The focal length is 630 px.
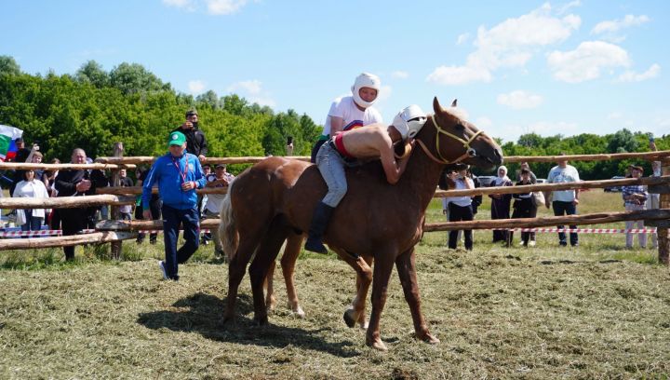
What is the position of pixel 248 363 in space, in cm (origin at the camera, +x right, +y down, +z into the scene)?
(-73, 147, 530)

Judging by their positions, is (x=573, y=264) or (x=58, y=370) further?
(x=573, y=264)

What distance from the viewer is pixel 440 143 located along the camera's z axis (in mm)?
6105

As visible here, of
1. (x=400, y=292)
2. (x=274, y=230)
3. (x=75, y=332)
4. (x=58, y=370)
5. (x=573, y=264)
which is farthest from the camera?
(x=573, y=264)

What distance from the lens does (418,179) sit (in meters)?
6.21

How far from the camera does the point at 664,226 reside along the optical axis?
11008 millimetres

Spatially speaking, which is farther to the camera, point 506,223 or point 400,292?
point 506,223

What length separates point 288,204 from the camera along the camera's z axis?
666 centimetres

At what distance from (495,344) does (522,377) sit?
0.87 m

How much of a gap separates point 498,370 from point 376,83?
3.38 m

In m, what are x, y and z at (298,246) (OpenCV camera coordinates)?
(-0.44, 0.68, 7.56)

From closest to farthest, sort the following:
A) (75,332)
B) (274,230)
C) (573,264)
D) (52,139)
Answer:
(75,332) < (274,230) < (573,264) < (52,139)

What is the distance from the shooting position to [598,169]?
61875 millimetres

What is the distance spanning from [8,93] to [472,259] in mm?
50765

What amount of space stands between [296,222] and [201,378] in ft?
7.14

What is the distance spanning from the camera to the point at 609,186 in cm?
1150

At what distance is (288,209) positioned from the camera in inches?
263

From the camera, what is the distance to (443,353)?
5.56m

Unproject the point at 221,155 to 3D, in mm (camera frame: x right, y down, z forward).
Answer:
(-9712, -2998, 53812)

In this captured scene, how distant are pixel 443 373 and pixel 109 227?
6477 mm

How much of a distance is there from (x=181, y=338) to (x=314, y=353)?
4.16 ft

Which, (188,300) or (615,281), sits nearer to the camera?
(188,300)

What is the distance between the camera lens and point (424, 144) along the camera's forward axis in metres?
6.24
